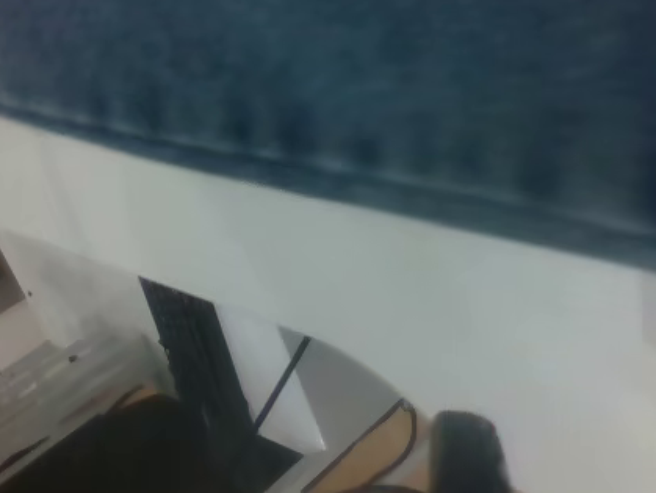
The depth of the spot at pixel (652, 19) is 11.8 centimetres.
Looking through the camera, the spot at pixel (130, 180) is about 25.0 centimetres away.
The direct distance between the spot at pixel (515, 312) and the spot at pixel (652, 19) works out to 6.5 centimetres.
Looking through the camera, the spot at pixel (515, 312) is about 17.0 centimetres away.
